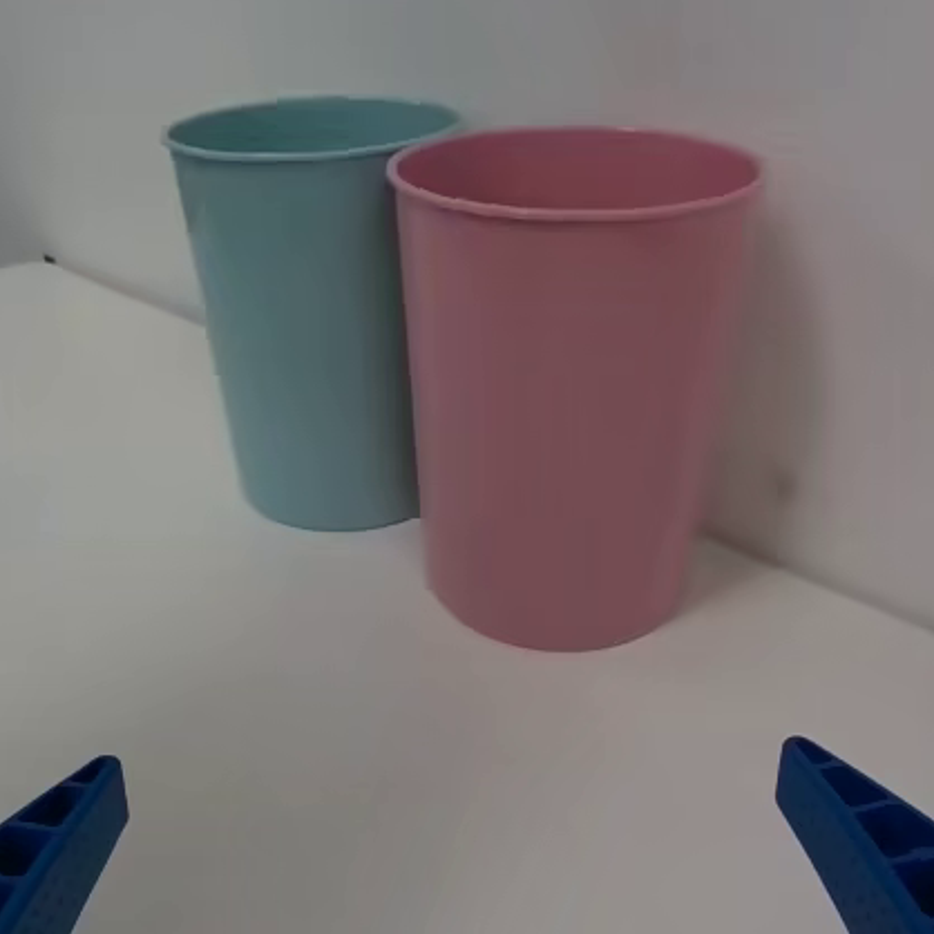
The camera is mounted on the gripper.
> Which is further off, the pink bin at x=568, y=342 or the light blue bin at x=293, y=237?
the light blue bin
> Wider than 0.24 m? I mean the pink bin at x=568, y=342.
no
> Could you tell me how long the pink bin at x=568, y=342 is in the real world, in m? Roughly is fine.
0.26 m
